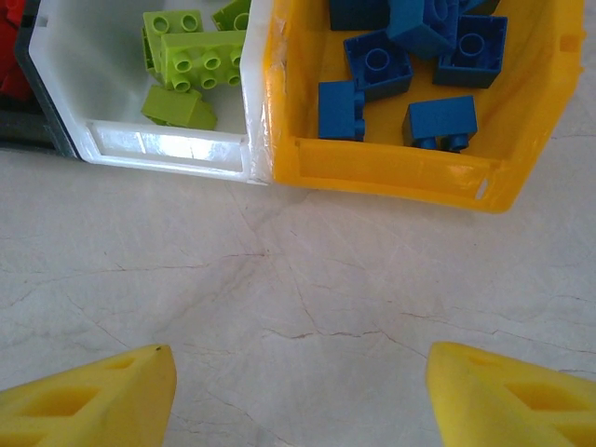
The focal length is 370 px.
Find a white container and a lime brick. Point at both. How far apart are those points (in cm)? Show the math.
White container: at (86, 48), depth ≈ 20.0 cm
Lime brick: at (169, 107), depth ≈ 21.2 cm
Offset across the image ≈ 5.1 cm
Depth offset = 21.2 - 20.0 = 1.2 cm
Distance = √(offset across the image² + depth offset²) = √(5.1² + 1.2²) = 5.2 cm
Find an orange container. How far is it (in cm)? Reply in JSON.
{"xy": [520, 109], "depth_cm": 15.7}
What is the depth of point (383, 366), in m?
0.205
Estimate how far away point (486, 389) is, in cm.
6.6
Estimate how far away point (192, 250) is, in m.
0.235
